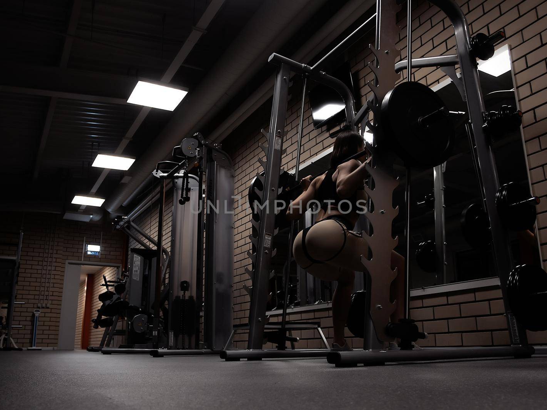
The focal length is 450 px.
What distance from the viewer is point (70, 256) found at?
39.4 feet

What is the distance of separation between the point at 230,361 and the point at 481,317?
1809 mm

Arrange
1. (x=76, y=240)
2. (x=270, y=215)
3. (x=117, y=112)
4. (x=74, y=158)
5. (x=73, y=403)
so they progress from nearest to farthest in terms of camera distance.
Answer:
(x=73, y=403) < (x=270, y=215) < (x=117, y=112) < (x=74, y=158) < (x=76, y=240)

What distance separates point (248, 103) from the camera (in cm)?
647

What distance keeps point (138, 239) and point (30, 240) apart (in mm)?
5980

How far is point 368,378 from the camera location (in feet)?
4.31

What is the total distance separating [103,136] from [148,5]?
3555 millimetres

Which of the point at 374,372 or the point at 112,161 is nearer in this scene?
the point at 374,372

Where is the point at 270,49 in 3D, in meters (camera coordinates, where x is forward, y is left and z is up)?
(5.40, 0.04, 1.87)

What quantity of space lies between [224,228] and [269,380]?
3557mm

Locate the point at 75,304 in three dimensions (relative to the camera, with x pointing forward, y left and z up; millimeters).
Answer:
(11456, 5008, -2515)

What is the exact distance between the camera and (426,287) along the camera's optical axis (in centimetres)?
374

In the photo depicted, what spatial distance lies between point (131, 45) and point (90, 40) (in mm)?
517

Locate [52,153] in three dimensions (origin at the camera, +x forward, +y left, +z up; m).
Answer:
(8.78, 4.28, 1.00)

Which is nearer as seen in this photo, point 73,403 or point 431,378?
point 73,403

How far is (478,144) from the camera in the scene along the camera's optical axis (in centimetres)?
244

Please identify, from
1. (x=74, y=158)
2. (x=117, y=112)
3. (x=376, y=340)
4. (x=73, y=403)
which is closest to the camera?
(x=73, y=403)

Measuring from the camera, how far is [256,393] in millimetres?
1019

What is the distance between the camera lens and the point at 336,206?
265cm

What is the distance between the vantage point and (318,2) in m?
4.76

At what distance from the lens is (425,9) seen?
4184 mm

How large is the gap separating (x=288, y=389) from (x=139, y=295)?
621 centimetres

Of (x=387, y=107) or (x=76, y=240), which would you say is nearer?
(x=387, y=107)
